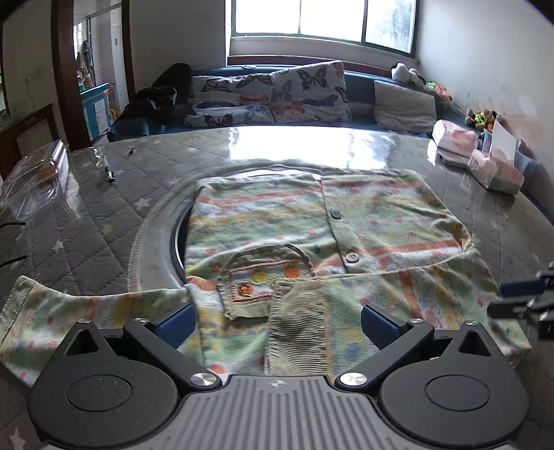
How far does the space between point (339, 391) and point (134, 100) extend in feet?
5.577

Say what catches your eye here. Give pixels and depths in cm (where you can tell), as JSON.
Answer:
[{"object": "pen", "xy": [108, 170], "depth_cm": 35.7}, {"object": "corduroy collar strip", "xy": [296, 332], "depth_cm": 16.7}, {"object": "clear plastic box", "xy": [38, 173]}, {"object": "small patterned garment", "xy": [312, 228], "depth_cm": 27.4}, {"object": "table", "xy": [346, 145], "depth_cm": 46.2}]

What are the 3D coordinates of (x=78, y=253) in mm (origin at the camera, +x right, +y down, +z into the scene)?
(-230, 12, 229)

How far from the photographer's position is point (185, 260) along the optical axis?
0.230 meters

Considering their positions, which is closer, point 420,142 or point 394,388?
point 394,388

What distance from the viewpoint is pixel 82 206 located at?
0.295 metres

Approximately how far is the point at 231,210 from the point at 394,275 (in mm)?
190

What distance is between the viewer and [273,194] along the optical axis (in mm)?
322

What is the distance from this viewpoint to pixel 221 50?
1.549m

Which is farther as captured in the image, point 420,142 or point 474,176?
point 420,142

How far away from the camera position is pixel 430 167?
42.5 cm

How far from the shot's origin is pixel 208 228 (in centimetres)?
26.6

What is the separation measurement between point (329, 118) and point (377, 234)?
1688 millimetres

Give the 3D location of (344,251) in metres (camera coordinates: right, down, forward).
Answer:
(0.064, 0.008, 0.245)

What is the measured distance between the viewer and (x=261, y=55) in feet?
5.852

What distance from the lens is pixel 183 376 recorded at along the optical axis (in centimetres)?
6.1

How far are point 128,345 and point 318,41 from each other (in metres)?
2.870

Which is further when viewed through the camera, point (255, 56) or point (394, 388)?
point (255, 56)
